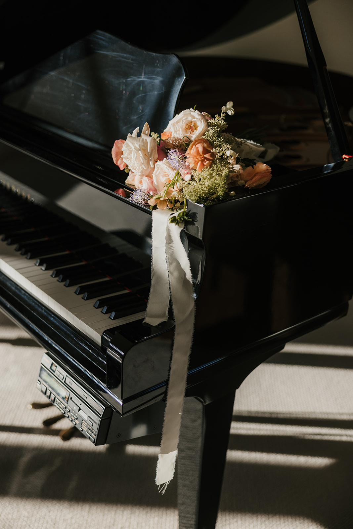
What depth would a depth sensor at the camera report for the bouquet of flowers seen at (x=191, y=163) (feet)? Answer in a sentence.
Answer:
In camera coordinates, the bouquet of flowers seen at (x=191, y=163) has a depth of 3.9 feet.
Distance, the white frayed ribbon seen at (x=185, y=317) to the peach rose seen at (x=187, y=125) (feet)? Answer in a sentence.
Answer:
The 3D distance between the white frayed ribbon seen at (x=185, y=317) and the peach rose seen at (x=187, y=125) comes to 1.2 feet.
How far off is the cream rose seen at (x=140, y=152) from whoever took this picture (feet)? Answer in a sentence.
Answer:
Measured from the camera, the cream rose seen at (x=140, y=152) is 4.0 feet away.
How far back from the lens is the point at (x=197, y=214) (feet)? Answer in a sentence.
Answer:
As far as I can tell, the point at (x=197, y=214) is 3.9 feet from the camera.
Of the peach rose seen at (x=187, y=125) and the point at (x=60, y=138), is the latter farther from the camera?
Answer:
yes
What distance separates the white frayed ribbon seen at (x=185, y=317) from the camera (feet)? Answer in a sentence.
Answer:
From the viewpoint of this photo, the white frayed ribbon seen at (x=185, y=317) is 3.9 feet away.
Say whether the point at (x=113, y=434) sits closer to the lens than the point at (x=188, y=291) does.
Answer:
no
